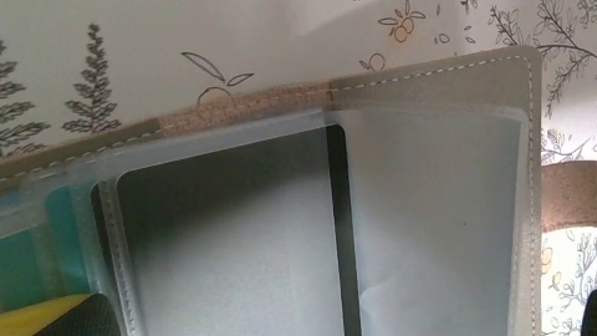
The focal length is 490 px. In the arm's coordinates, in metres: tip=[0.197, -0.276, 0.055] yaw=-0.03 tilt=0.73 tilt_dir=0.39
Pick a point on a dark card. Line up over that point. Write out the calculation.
Dark card: at (235, 273)
Where the gripper would land: (272, 266)
Gap right in the picture ≈ -0.009 m
Gap up in the picture ≈ 0.002 m
Picture right, in the arm's axes = (cos(yaw), sin(yaw)) = (cos(-0.03), sin(-0.03)) = (1.000, -0.030)
Picture up, in the arm's axes = (-sin(yaw), cos(yaw)) = (0.030, 1.000)
Move = gap right · picture right + gap up · picture up = -0.009 · (1.000, -0.030) + 0.002 · (0.030, 1.000) = (-0.009, 0.002) m
Goal = tip + move = (0.197, -0.276) + (-0.009, 0.002) = (0.188, -0.274) m
Distance to move = √((-0.009)² + 0.002²) = 0.009 m
Lined up before the move (within 0.02 m)? 0.009 < 0.02, so yes
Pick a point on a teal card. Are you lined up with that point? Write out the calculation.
Teal card: at (29, 261)
Where the gripper would land: (272, 266)
Gap right in the picture ≈ -0.047 m
Gap up in the picture ≈ 0.013 m
Picture right, in the arm's axes = (cos(yaw), sin(yaw)) = (cos(-0.03), sin(-0.03)) = (1.000, -0.030)
Picture up, in the arm's axes = (-sin(yaw), cos(yaw)) = (0.030, 1.000)
Move = gap right · picture right + gap up · picture up = -0.047 · (1.000, -0.030) + 0.013 · (0.030, 1.000) = (-0.047, 0.014) m
Goal = tip + move = (0.197, -0.276) + (-0.047, 0.014) = (0.150, -0.262) m
Distance to move = √((-0.047)² + 0.014²) = 0.049 m
Lined up (within 0.02 m)? 0.049 ≥ 0.02, so no
